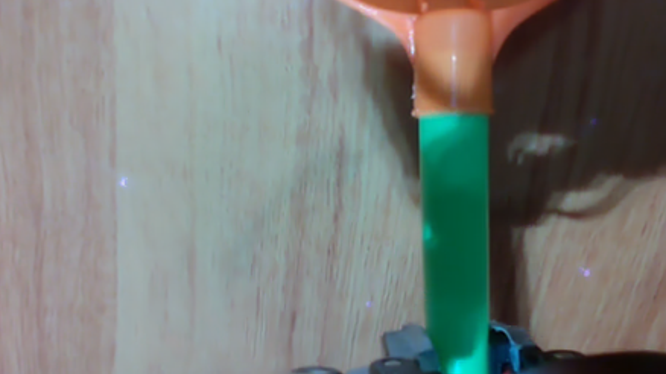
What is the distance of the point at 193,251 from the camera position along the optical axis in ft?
0.999

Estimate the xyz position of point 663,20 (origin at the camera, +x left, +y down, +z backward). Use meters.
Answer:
(-0.110, -0.055, -0.230)

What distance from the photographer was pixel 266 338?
331 millimetres

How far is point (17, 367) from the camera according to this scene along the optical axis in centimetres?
35.8

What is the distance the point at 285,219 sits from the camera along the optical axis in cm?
29.0

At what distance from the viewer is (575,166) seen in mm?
264

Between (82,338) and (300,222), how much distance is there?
13.5cm

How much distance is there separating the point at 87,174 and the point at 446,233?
0.579 feet

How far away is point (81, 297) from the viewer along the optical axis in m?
0.326

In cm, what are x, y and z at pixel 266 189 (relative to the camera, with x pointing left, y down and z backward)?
(2.7, 0.1, -28.2)

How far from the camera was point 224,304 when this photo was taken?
0.321m

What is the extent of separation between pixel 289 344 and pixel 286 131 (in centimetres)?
11.8

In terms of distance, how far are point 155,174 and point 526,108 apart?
149mm

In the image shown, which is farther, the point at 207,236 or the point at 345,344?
the point at 345,344

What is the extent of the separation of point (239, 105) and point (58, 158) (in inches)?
3.23

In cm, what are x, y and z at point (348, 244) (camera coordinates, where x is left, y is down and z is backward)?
(-0.7, 2.4, -29.5)

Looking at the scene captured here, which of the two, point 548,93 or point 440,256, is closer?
point 440,256

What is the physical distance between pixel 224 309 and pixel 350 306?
0.196ft

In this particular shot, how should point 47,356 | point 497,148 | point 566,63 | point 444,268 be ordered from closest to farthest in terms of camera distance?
point 444,268 → point 566,63 → point 497,148 → point 47,356

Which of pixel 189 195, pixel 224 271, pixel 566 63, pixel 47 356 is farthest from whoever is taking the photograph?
pixel 47 356

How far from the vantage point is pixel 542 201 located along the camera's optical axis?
0.274 metres

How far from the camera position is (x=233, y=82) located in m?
0.257
